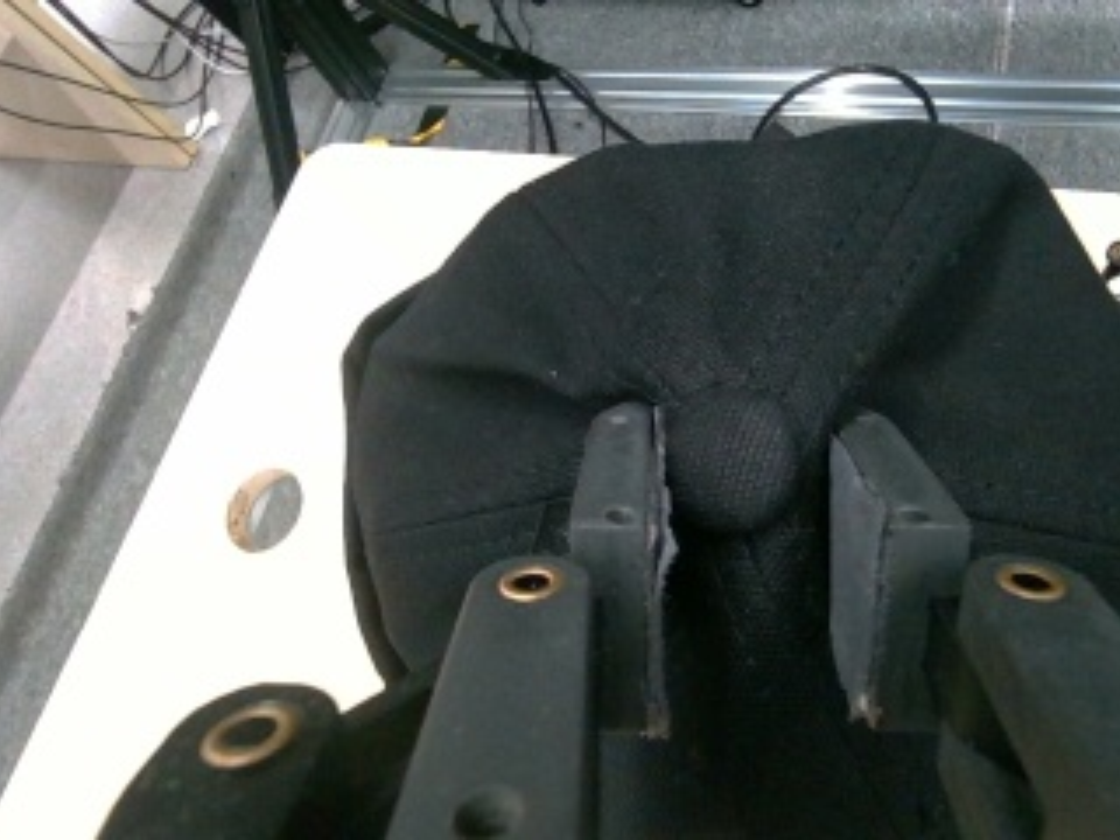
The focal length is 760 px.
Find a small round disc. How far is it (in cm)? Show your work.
Position in the image: (267, 509)
Edges: (229, 537), (299, 485)
Span in the image = sqrt((299 - 229)^2 + (537 - 485)^2) = 87 px
True span: about 5.0 cm
Depth = focal length * true span / span in the image = 760 * 5.0 / 87 = 43.7 cm
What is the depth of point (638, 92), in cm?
129.3
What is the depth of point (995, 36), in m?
1.165
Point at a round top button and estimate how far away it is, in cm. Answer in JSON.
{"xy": [733, 460], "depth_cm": 9.2}
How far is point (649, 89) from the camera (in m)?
1.290
